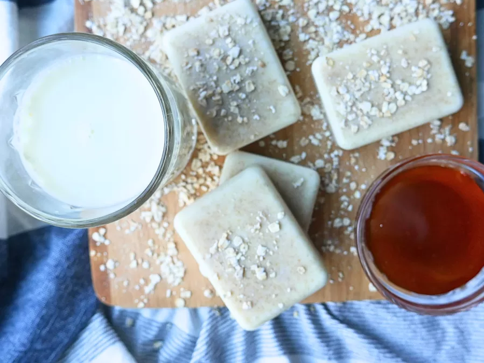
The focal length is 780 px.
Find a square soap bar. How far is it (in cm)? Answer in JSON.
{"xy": [251, 248], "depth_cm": 41.8}
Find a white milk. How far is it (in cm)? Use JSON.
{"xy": [90, 130], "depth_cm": 38.7}
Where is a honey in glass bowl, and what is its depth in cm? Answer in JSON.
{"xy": [439, 234], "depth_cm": 41.2}
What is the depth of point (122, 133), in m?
0.388
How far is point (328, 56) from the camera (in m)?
0.423
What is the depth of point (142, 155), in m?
0.393
